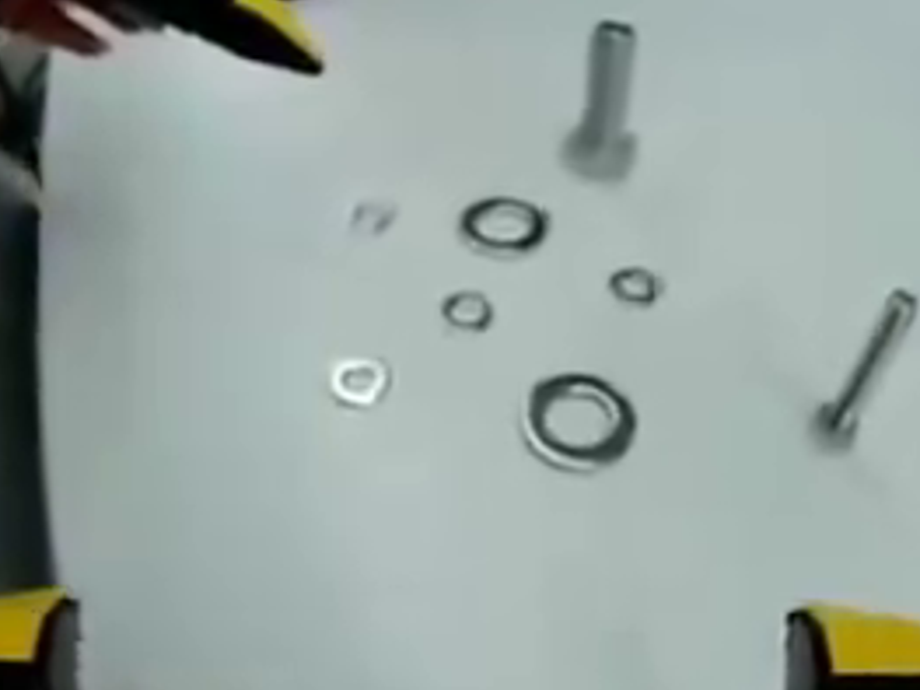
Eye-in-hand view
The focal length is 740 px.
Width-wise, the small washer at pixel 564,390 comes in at 3.6 cm.
